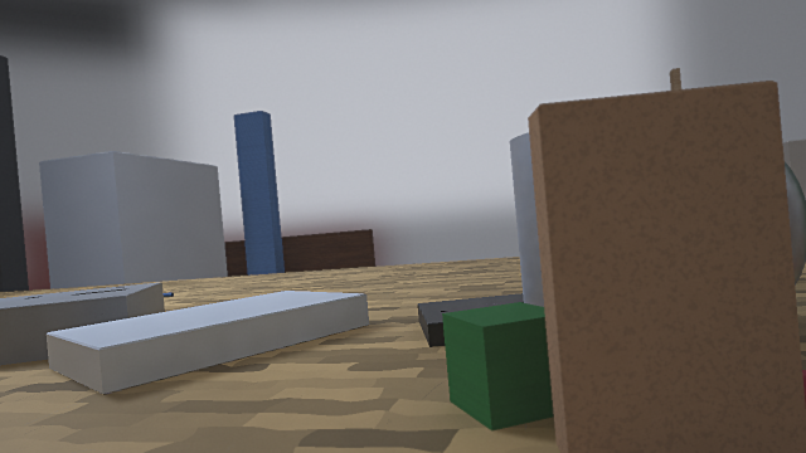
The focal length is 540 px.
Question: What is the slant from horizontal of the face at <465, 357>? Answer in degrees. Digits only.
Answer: 90

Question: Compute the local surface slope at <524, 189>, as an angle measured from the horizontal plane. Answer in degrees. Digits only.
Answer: 90

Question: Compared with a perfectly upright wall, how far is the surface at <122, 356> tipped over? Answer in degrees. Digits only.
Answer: 0

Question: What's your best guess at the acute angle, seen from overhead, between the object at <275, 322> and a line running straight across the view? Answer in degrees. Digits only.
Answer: 46

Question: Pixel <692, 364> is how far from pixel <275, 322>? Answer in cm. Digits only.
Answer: 21.6

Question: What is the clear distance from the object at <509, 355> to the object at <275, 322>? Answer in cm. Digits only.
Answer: 13.5

